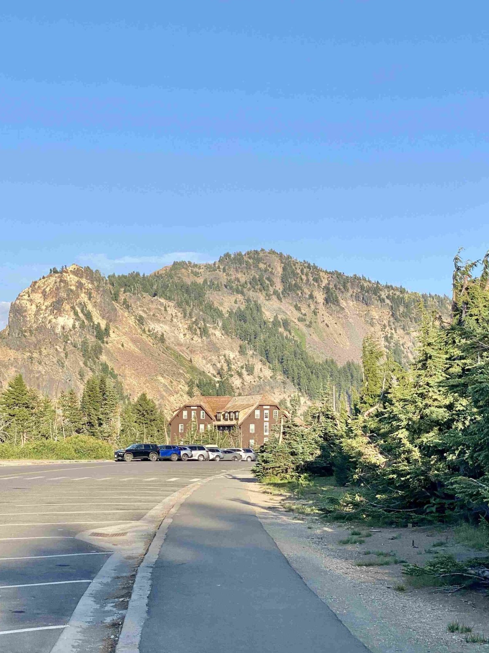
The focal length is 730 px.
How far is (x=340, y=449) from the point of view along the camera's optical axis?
2838cm

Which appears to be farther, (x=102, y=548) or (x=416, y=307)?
(x=416, y=307)

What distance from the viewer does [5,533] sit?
14.6 m

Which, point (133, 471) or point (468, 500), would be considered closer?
point (468, 500)

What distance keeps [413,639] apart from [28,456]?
55449 mm

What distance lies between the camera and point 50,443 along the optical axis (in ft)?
203

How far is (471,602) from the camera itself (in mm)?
8695

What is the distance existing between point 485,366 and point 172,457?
6109 centimetres

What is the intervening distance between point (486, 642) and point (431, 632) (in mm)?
650

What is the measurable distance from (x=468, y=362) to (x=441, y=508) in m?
3.84

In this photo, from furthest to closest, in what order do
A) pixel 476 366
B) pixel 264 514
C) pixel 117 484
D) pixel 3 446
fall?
1. pixel 3 446
2. pixel 117 484
3. pixel 264 514
4. pixel 476 366

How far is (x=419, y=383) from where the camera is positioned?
1653 centimetres

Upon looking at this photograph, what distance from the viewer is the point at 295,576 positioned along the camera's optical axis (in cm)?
1034

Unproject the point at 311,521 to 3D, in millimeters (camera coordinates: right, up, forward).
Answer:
(1696, -4888, 18460)

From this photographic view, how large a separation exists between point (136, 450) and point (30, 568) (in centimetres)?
5436

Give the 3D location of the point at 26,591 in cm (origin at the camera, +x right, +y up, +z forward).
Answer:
(-273, -332, 915)

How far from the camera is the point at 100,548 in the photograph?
43.3 feet

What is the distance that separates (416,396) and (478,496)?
4.29 m

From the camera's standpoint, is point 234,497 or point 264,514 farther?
point 234,497

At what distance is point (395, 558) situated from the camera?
12.0 m

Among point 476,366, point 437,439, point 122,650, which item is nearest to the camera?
point 122,650

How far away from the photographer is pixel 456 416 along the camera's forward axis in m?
15.0

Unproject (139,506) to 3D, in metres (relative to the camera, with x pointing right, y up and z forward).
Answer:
(-3.14, -5.35, 21.84)
